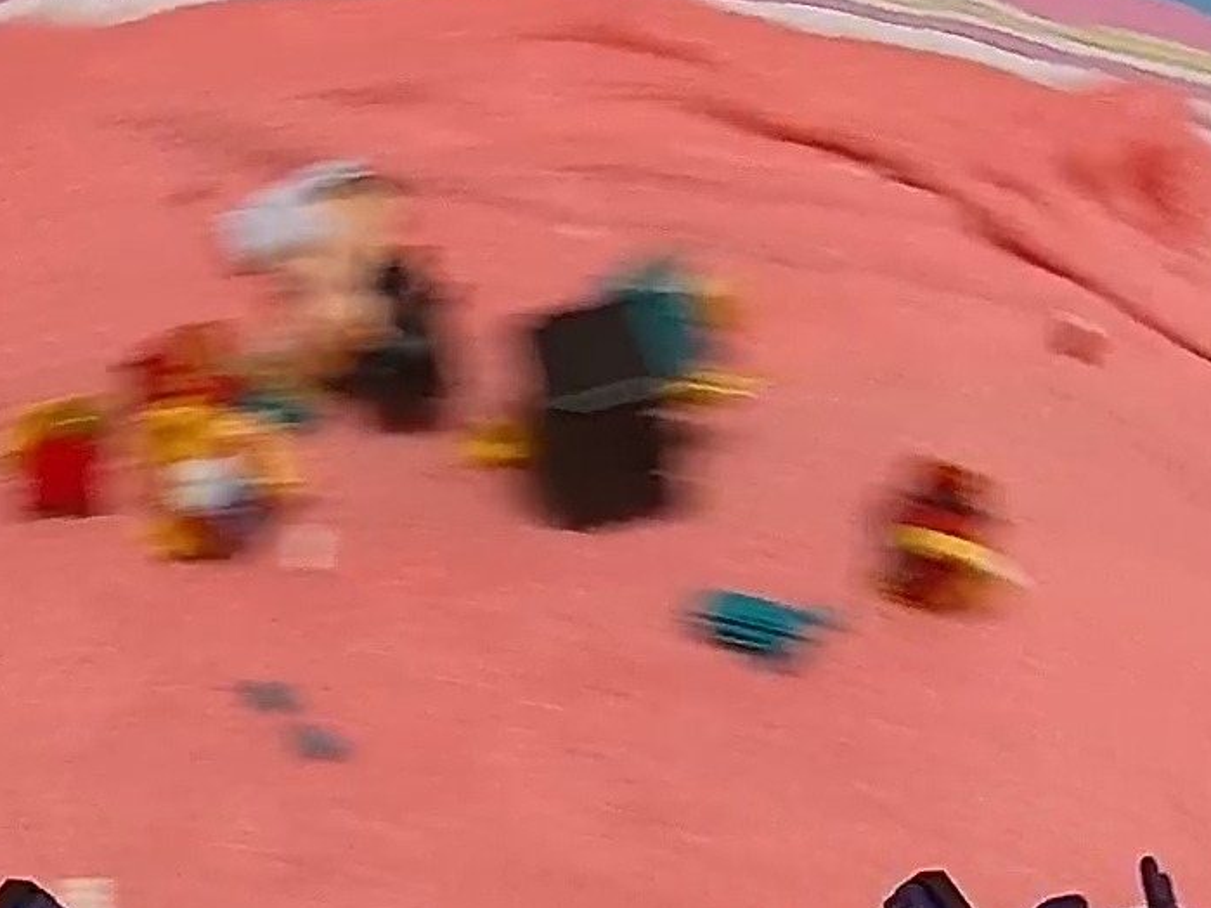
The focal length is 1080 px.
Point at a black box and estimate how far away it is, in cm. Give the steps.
Pixel: (605, 427)
Endpoints: (521, 337), (691, 437)
Size in the image = sqrt((691 - 521)^2 + (437 - 337)^2) = 197 px
Physical size: about 5.5 cm
Distance from the camera = focal length * physical size / size in the image = 1080 * 5.5 / 197 = 30.2 cm
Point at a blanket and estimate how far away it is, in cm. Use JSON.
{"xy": [510, 877], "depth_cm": 25.8}
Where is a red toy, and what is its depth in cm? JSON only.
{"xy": [943, 539], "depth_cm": 28.0}
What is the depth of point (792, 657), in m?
0.292
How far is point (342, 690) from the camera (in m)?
0.284
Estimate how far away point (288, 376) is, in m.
0.321
